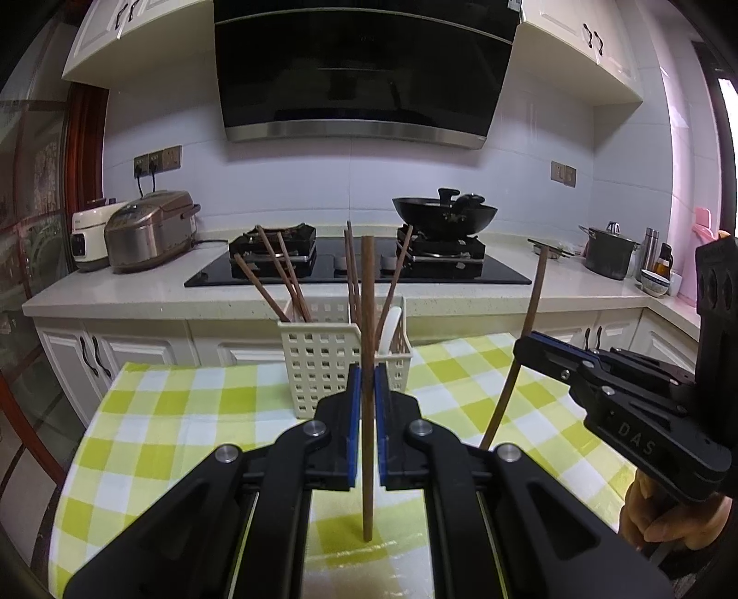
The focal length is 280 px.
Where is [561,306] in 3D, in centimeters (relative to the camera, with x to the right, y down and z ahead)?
(45.1, 0.7, 55.3)

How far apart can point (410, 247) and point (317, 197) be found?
1.511 feet

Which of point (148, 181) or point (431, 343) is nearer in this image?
point (431, 343)

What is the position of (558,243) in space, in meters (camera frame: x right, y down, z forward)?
(0.906, -0.286, 1.111)

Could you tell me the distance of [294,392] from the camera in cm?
32.7

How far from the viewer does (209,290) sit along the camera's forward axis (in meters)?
0.50

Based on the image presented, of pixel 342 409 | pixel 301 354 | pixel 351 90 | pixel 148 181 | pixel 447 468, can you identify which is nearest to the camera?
pixel 447 468

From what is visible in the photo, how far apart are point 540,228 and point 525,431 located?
110.4cm

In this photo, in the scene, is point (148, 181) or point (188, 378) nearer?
point (188, 378)

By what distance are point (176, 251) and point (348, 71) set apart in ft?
2.50

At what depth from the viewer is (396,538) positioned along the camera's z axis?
0.20 meters

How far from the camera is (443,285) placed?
1.855ft

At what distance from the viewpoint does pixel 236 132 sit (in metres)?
0.75

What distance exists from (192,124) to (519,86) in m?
1.35

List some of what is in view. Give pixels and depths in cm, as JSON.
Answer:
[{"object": "pot", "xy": [607, 251], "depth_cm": 72.1}, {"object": "white perforated utensil basket", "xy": [323, 364], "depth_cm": 31.5}, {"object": "brown wooden chopstick", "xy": [367, 323], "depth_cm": 12.3}, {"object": "yellow-green checked cloth", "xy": [162, 415], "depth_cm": 31.3}, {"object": "wok", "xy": [443, 217], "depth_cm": 65.4}, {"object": "black hob", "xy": [323, 272], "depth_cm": 61.3}]

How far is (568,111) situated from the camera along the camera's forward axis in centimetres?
85.3

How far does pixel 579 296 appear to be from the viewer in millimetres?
556

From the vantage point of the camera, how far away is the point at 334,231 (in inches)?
39.46
